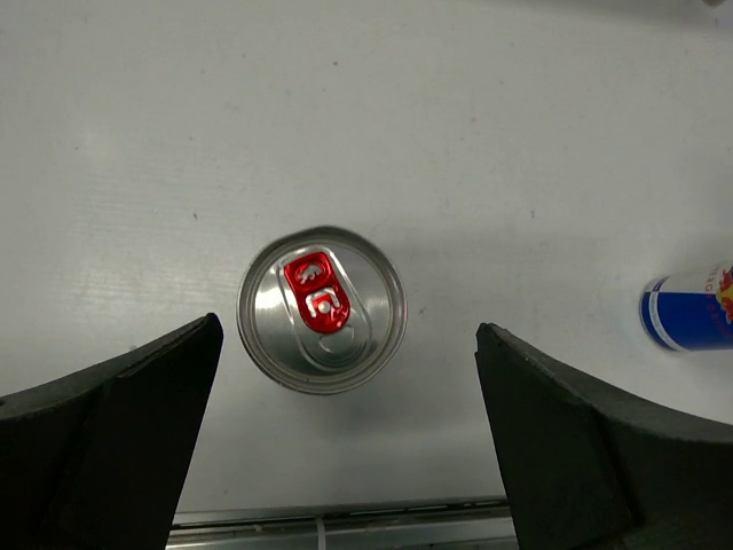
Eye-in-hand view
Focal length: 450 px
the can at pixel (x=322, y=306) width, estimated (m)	0.052
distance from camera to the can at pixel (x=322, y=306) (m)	0.133
